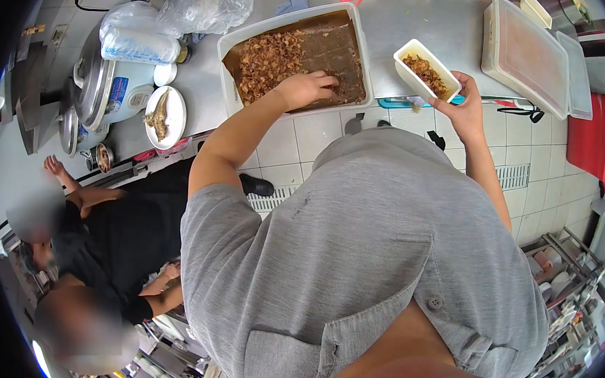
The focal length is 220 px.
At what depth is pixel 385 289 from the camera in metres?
0.14

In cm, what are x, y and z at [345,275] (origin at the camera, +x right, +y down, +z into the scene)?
(3.4, 7.0, 16.4)

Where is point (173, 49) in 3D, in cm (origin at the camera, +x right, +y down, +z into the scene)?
(-40.9, -41.9, 47.8)

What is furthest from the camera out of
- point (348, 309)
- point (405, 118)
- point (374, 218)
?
point (405, 118)

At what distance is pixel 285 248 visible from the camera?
0.19 meters

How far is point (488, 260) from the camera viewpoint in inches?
5.49

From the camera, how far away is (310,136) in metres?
1.38

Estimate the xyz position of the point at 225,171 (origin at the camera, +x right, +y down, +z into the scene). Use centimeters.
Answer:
(-12.2, -2.7, 33.0)

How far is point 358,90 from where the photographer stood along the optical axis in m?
0.50

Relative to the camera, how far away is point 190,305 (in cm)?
16.3

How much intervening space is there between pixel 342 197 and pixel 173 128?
2.375 ft

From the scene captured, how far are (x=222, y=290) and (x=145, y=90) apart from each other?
79.6 cm

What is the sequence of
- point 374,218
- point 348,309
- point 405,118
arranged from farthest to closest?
1. point 405,118
2. point 374,218
3. point 348,309

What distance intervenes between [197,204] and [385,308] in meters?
0.23

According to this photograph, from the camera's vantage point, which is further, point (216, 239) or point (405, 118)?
point (405, 118)

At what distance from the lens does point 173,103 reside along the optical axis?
65.3 cm

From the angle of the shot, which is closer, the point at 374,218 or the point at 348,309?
the point at 348,309

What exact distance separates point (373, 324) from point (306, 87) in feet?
1.45

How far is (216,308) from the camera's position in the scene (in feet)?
0.51

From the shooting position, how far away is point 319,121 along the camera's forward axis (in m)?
1.32

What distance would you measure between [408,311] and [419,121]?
128.3 centimetres

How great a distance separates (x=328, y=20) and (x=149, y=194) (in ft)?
3.04
